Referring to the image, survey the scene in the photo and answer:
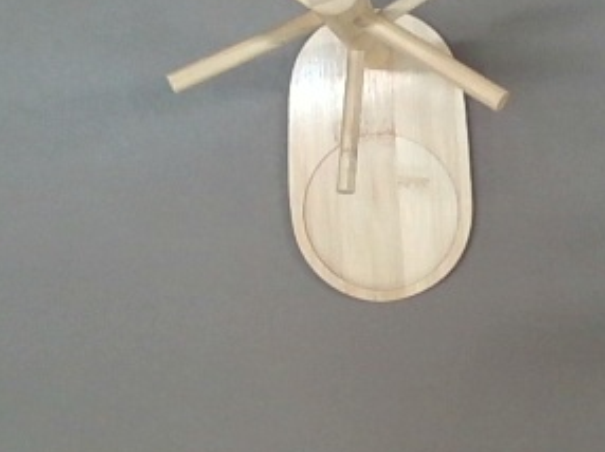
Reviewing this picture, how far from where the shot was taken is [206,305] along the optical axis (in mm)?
657

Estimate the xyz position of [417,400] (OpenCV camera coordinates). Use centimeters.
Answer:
(9.2, 13.7, 64.1)

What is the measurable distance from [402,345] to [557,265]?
0.14 metres

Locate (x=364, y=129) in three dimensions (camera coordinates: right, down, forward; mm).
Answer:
(48, -72, 612)

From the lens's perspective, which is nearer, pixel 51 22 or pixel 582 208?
pixel 582 208

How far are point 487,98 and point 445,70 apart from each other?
22 mm

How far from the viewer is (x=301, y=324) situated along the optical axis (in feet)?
2.12

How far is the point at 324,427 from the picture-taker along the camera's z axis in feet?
2.15

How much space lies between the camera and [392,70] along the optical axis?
604mm

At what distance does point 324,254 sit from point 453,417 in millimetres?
165

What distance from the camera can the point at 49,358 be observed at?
0.68 m

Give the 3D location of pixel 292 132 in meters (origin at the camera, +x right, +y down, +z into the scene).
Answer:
(-0.005, -0.071, 0.621)

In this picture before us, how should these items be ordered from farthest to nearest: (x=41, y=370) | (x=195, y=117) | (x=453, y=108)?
(x=41, y=370)
(x=195, y=117)
(x=453, y=108)

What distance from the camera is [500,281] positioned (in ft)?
2.03

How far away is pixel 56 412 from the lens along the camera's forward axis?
68.5cm

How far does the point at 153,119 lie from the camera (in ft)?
2.12

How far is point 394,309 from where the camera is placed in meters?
0.64

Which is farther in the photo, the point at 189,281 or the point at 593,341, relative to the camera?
the point at 189,281

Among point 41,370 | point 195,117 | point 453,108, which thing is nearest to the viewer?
point 453,108

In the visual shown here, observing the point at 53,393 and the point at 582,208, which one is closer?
the point at 582,208

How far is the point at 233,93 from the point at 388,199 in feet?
0.47

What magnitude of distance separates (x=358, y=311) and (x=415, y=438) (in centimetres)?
11.2

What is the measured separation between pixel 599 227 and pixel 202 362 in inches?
12.90
